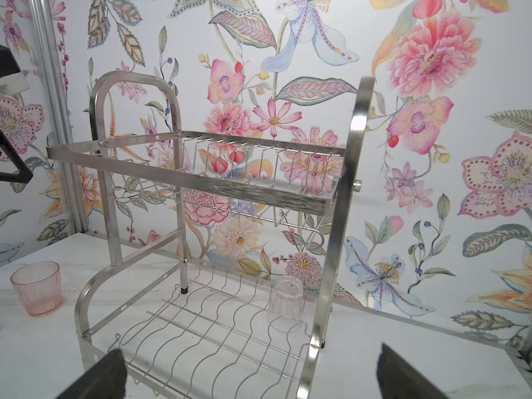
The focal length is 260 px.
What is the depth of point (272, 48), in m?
0.529
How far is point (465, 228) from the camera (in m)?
0.509
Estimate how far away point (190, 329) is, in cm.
49.6
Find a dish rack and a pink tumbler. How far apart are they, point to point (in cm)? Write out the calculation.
Dish rack: at (203, 348), depth ≈ 45.8 cm
Pink tumbler: at (33, 296), depth ≈ 47.7 cm
Gap across the image ≈ 33.0 cm
Depth gap = 47.7 − 45.8 = 1.9 cm
Straight-line distance = √(gap across the image² + depth gap²) = √(33.0² + 1.9²) = 33.1 cm
